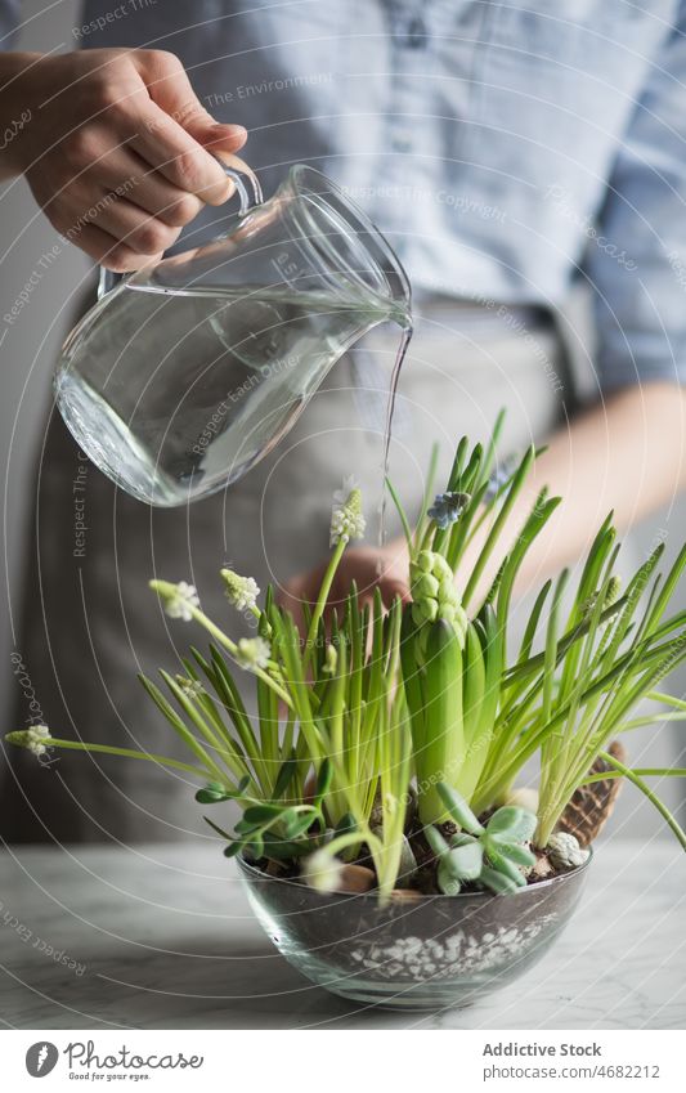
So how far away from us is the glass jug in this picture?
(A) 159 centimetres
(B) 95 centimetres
(B) 95 centimetres
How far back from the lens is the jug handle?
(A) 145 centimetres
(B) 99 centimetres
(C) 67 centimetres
(B) 99 centimetres
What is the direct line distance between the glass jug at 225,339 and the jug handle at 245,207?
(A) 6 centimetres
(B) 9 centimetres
(B) 9 centimetres
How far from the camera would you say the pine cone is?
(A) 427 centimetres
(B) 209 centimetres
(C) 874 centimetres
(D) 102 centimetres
(D) 102 centimetres
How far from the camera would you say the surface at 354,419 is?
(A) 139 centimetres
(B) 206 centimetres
(A) 139 centimetres
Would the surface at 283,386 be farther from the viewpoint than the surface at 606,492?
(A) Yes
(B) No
(B) No
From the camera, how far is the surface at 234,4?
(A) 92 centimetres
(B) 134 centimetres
(B) 134 centimetres
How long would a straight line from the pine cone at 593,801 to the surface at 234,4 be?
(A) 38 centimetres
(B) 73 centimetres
(B) 73 centimetres
